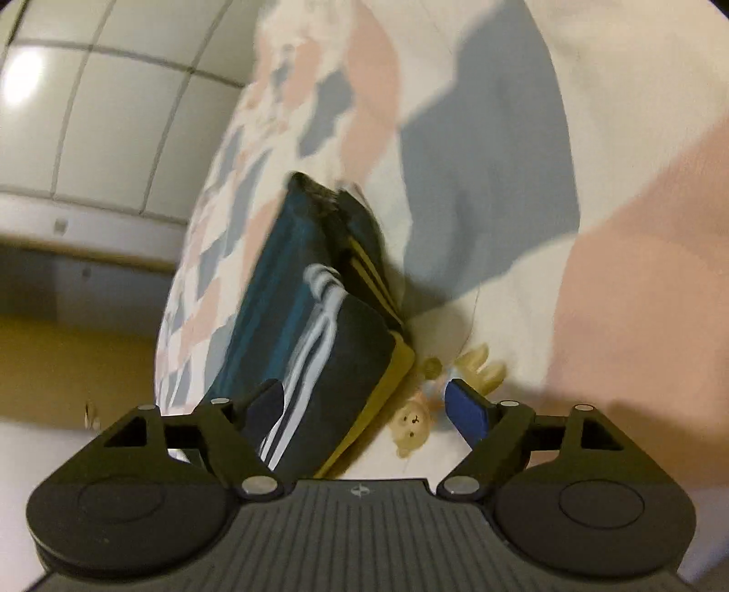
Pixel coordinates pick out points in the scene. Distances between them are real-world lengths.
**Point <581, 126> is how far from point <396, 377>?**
around 15.8 cm

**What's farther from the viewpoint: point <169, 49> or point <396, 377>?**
point <169, 49>

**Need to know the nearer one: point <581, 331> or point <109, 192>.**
point <581, 331>

